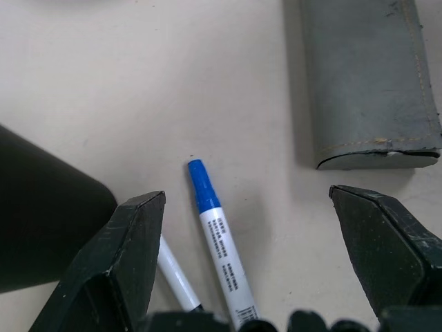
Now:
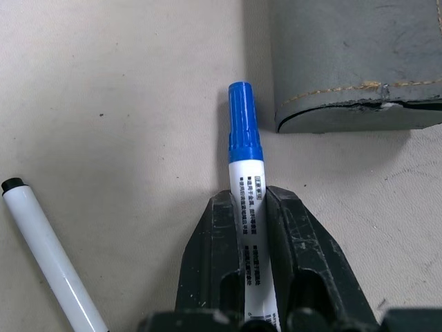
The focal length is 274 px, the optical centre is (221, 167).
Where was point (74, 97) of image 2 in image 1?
[174, 143]
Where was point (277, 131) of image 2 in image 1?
[317, 168]
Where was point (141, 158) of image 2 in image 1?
[220, 186]
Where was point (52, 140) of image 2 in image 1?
[158, 172]
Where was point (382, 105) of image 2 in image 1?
[388, 153]
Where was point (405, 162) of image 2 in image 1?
[411, 191]
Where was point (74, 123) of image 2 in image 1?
[174, 161]
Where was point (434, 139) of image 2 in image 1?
[432, 175]
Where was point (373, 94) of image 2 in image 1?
[381, 146]
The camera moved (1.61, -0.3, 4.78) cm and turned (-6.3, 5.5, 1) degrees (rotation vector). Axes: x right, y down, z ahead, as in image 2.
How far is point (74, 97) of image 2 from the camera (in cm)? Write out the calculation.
Match in image 1: (174, 143)
Lens distortion: small
Corrected for the turn = (174, 143) rotated by (6.3, -5.5, -1) degrees = (145, 112)
Shift in x = 145 - 74 = 71 px
Pixels from centre = 145 - 221 = -76 px
Depth = (focal length * move right - pixels from centre * move ahead) / shift = (274 * 1.61 - (-76) * 4.78) / 71 = (441.14 - (-363.28)) / 71 = 804.42 / 71 = 11.3 cm
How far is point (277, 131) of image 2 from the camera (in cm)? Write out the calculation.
Match in image 1: (317, 168)
Lens distortion: small
Corrected for the turn = (317, 168) rotated by (6.3, -5.5, -1) degrees = (289, 137)
Shift in x = 289 - 277 = 12 px
Pixels from centre = 289 - 221 = 68 px
Depth = (focal length * move right - pixels from centre * move ahead) / shift = (274 * 1.61 - 68 * 4.78) / 12 = (441.14 - 325.04) / 12 = 116.1 / 12 = 9.7 cm
